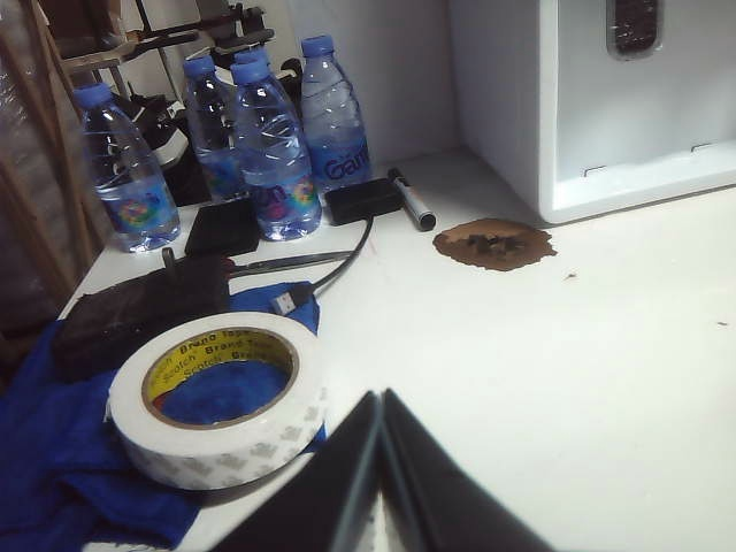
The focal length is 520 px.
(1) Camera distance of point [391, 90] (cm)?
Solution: Roughly 62.5 cm
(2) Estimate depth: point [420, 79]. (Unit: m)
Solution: Roughly 0.621 m
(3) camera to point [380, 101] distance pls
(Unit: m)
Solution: Roughly 0.632 m
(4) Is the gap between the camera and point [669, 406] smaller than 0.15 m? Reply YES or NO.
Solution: NO
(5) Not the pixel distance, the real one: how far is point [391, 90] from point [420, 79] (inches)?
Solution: Roughly 1.4 in
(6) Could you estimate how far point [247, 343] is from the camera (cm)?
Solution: Roughly 33.1 cm
